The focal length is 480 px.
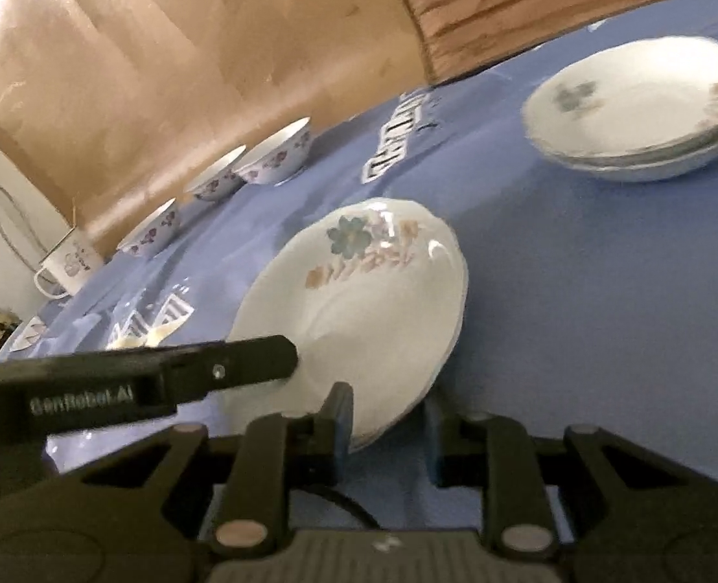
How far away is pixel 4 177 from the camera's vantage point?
2.510ft

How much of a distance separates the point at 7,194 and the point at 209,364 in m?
0.96

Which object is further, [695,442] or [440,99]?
[440,99]

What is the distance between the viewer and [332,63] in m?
0.55

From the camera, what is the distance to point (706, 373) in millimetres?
113

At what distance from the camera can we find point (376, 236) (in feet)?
0.60

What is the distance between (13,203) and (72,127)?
0.979ft

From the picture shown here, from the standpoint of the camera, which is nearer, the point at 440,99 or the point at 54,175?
the point at 440,99

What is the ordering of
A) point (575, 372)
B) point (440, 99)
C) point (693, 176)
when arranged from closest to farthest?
point (575, 372) < point (693, 176) < point (440, 99)

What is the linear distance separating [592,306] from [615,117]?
114mm

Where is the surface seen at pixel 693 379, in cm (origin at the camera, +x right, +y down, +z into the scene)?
(9.6, 2.6, 11.5)

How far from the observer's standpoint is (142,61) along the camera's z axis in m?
0.58

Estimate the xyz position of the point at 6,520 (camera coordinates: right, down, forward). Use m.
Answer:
(-0.051, 0.033, 0.050)

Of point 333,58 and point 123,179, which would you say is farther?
point 123,179

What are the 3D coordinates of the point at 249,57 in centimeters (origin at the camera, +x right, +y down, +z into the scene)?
(-14.2, -29.7, 55.6)

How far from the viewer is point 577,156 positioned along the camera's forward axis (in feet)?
0.58

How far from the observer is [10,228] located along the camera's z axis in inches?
32.55

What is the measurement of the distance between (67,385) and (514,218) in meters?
0.19

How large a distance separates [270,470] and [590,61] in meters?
0.26

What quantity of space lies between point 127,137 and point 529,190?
0.66 m

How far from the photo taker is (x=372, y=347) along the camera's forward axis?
16.3 centimetres

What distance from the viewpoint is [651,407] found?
118 millimetres

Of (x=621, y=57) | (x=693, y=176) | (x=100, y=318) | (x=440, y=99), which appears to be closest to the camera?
(x=693, y=176)
